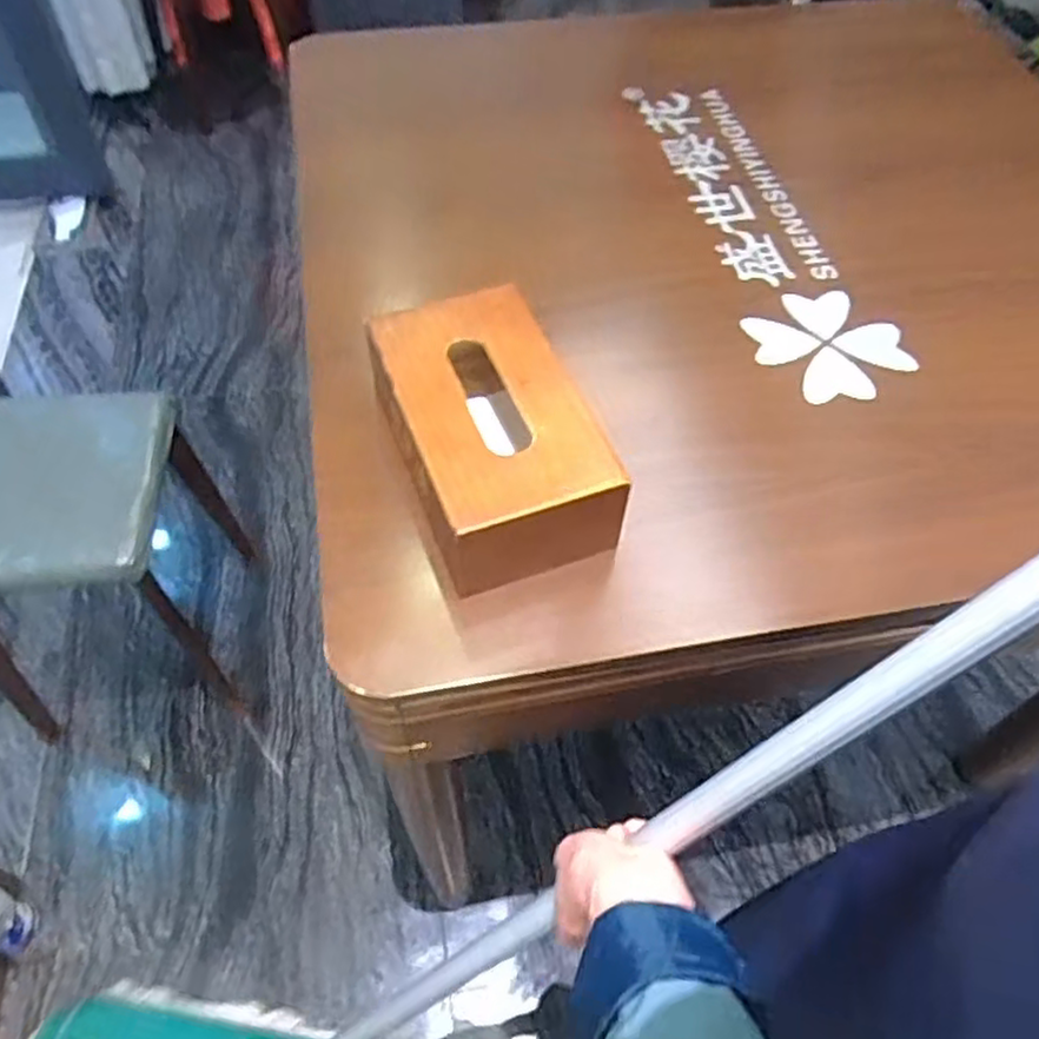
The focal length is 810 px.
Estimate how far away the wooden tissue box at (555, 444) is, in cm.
61.4
